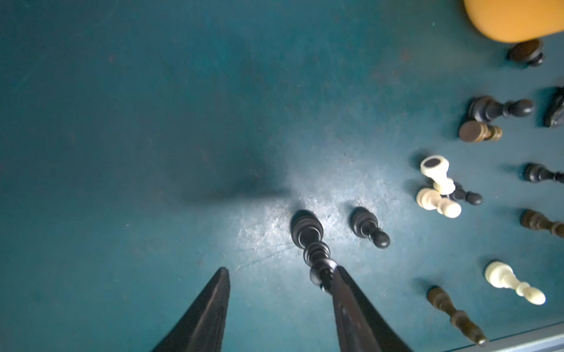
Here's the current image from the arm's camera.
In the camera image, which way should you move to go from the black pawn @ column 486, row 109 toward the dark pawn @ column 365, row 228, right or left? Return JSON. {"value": "left"}
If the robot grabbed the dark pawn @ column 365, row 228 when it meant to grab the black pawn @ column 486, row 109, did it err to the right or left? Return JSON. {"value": "left"}
